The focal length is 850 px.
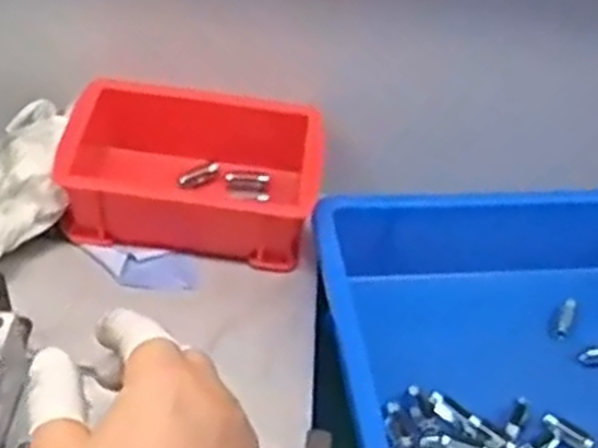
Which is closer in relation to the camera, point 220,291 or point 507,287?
point 220,291

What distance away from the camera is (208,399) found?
0.288 metres

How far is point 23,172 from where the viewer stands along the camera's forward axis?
19.18 inches

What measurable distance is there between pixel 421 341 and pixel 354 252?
0.067m

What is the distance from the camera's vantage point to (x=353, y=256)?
0.526 meters

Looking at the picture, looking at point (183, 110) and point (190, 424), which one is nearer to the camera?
point (190, 424)

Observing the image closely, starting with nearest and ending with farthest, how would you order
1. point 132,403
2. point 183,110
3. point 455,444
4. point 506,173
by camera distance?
point 132,403 → point 455,444 → point 183,110 → point 506,173

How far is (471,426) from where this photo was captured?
44.9cm

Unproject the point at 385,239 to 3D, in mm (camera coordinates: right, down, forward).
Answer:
(53, 10, 525)

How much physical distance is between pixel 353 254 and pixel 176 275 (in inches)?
4.30

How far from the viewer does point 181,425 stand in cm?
27.6

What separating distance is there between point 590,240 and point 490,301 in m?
0.079

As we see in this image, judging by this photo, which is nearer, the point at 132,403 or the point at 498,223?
the point at 132,403

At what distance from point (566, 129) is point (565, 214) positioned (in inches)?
3.45

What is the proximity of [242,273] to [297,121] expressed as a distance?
0.335ft

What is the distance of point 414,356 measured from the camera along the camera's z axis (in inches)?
20.18

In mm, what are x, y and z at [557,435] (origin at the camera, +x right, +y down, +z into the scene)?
(138, 113, 462)

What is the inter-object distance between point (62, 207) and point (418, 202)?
0.211m

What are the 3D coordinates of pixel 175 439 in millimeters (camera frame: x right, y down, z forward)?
(-40, 70, 272)

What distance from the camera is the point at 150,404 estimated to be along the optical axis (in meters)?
0.276

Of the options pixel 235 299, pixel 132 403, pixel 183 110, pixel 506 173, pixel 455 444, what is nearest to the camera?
pixel 132 403

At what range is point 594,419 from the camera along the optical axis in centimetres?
47.4

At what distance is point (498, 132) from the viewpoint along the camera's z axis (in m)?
0.610
